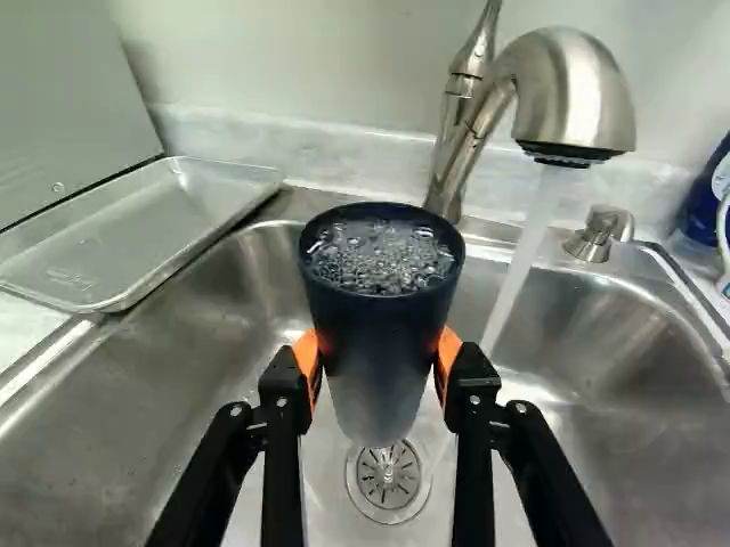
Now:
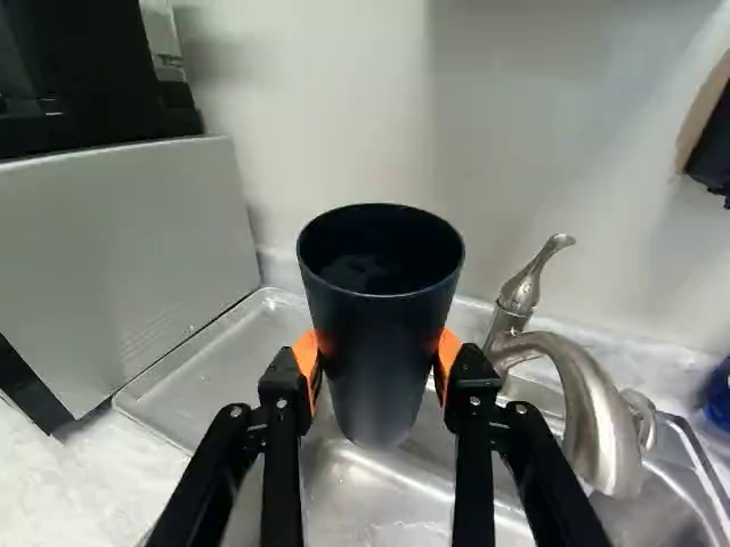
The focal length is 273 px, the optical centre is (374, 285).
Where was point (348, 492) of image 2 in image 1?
hidden
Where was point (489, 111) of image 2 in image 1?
out of view
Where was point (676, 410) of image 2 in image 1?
[652, 238]
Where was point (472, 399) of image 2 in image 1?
on the gripper
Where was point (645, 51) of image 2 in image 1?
out of view
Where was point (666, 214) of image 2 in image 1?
out of view
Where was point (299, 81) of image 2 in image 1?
out of view
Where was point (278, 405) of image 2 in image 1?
on the gripper
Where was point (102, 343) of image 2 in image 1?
out of view
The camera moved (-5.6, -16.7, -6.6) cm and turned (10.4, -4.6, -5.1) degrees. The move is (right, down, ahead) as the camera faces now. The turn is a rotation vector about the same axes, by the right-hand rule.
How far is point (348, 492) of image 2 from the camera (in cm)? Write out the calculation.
Same point in image 1: hidden, so can't triangulate
Depth by eye ~ 42.8 cm
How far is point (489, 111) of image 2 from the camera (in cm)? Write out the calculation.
Same point in image 1: out of view, so can't triangulate
Depth by eye ~ 36.3 cm
